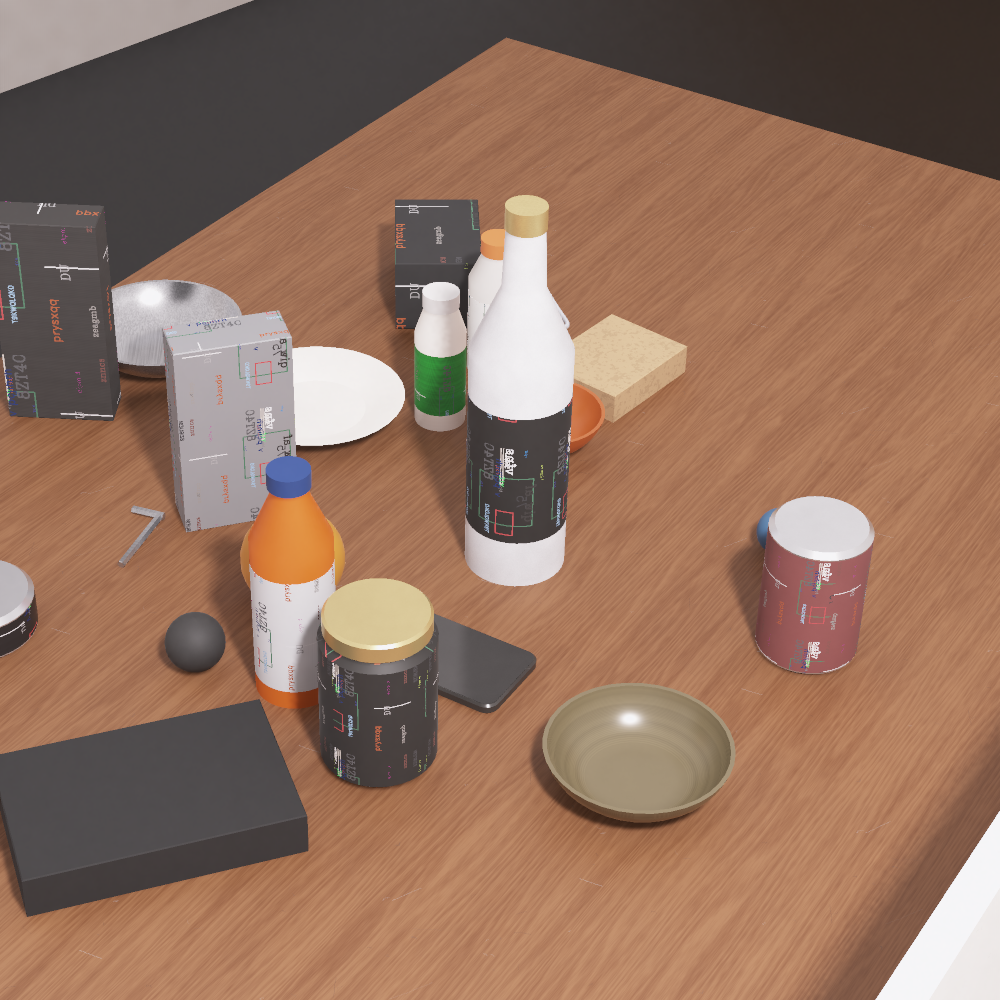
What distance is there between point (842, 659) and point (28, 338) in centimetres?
69.8

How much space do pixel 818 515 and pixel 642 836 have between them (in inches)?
10.56

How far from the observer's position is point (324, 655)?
1421 mm

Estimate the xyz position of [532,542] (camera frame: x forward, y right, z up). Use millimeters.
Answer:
(1630, 24, -31)

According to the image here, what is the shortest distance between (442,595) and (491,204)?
0.610 metres

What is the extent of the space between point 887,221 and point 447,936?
1015mm

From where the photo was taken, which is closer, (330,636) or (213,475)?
(330,636)

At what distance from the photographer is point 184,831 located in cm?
138.9

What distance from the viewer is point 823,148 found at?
7.371 feet

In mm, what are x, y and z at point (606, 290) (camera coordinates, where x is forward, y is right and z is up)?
(2006, 97, 191)

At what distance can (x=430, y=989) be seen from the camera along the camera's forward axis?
4.368 ft

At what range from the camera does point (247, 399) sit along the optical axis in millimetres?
1642

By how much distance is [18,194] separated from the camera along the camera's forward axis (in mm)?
4043

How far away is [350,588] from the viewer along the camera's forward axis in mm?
1445

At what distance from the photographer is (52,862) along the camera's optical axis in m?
1.364

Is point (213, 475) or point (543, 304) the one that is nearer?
point (543, 304)

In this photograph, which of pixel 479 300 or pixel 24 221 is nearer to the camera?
pixel 24 221
